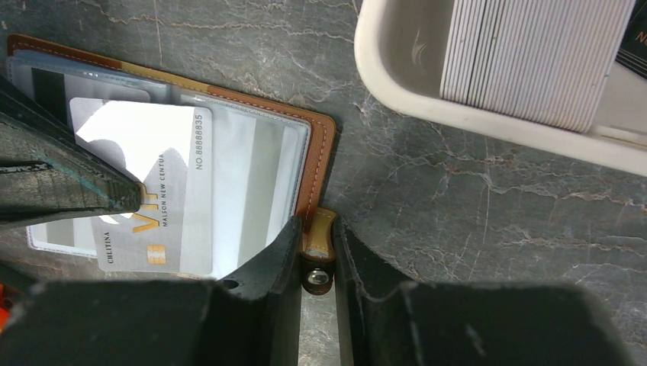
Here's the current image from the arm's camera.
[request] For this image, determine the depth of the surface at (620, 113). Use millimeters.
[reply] 116
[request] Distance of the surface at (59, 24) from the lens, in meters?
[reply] 0.15
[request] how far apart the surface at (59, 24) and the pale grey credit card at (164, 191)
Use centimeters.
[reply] 9
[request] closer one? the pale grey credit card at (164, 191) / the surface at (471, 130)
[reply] surface at (471, 130)
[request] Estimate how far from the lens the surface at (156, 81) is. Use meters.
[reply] 0.14
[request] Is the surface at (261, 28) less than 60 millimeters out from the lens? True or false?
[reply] False.
